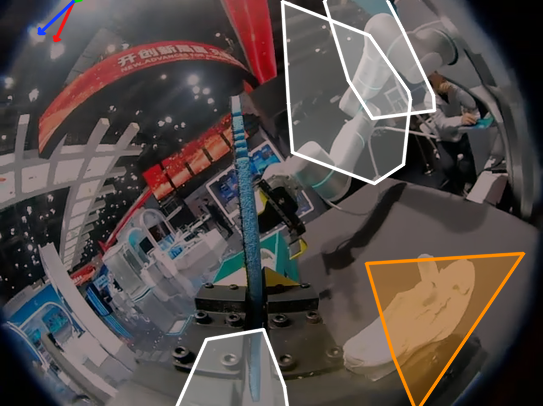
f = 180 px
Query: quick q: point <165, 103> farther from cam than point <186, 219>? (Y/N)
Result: N
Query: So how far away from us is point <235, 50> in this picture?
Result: The camera depth at point <235, 50> is 346 cm.
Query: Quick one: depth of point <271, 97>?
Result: Point <271, 97> appears at a camera distance of 209 cm.
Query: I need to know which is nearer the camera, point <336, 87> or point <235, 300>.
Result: From the camera's viewpoint, the closer of point <336, 87> and point <235, 300> is point <235, 300>.
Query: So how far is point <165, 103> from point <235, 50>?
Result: The real-world distance between point <165, 103> and point <235, 50> is approximately 241 cm.
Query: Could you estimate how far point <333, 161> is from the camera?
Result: The estimated depth of point <333, 161> from the camera is 43 cm.
